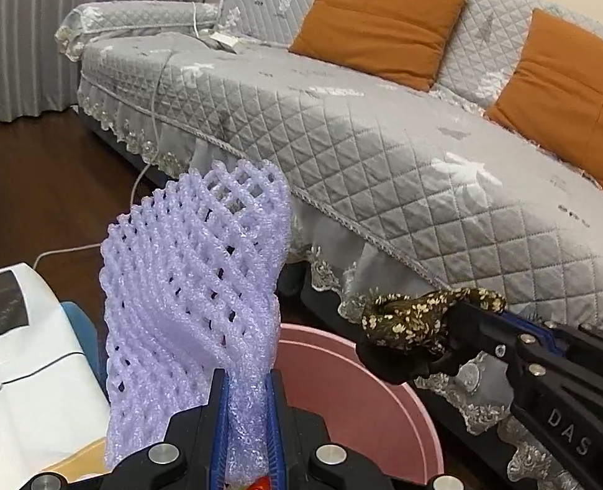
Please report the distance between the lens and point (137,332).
13.7cm

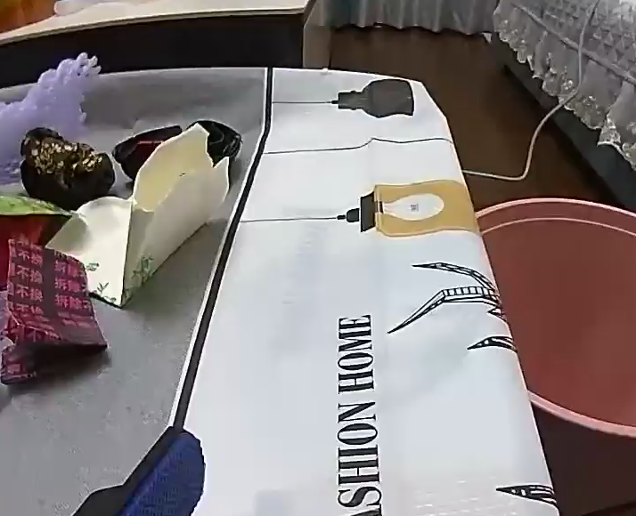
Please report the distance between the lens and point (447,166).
36.0cm

